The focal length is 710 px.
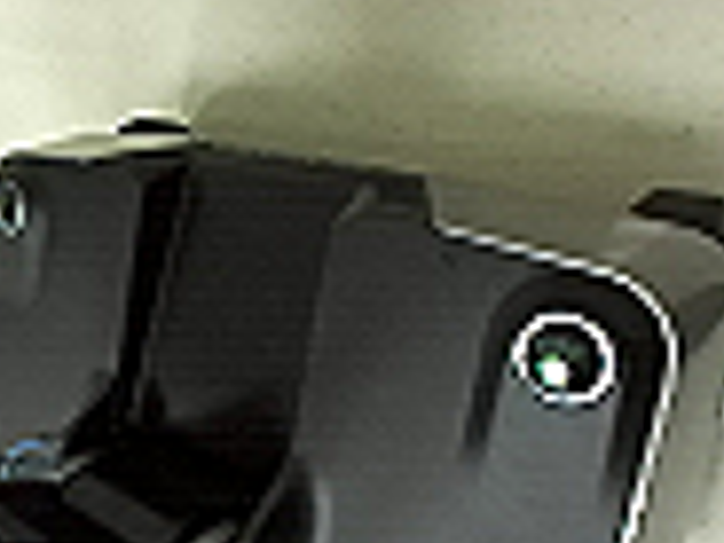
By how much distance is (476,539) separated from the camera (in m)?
0.458

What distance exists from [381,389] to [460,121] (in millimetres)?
356

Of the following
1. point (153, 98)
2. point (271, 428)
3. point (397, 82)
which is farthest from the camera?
point (153, 98)

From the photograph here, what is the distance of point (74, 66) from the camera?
105.6 cm

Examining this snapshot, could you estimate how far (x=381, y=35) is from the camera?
77.0cm

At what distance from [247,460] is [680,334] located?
335 millimetres

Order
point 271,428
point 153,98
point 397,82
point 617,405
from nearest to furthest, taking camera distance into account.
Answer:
point 617,405, point 271,428, point 397,82, point 153,98

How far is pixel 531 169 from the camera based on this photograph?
70.5 centimetres

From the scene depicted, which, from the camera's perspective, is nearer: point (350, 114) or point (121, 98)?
point (350, 114)

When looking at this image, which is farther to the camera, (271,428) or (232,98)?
(232,98)

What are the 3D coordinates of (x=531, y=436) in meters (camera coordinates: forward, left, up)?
(0.435, -0.101, -0.099)

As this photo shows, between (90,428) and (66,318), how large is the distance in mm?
112

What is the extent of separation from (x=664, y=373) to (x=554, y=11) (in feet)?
1.339

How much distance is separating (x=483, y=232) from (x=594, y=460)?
14.8 centimetres

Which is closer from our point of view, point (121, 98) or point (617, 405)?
point (617, 405)

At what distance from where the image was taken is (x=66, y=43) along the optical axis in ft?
3.483

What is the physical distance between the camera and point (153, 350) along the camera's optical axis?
630 millimetres

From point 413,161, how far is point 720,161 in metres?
0.290

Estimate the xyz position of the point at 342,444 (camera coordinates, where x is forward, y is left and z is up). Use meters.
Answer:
(0.498, 0.014, -0.121)

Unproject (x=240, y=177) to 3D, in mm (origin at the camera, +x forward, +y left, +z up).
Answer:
(604, 105, 81)

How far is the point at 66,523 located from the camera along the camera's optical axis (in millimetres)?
498

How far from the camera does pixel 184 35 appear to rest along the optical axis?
92.0cm

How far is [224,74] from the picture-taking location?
893mm
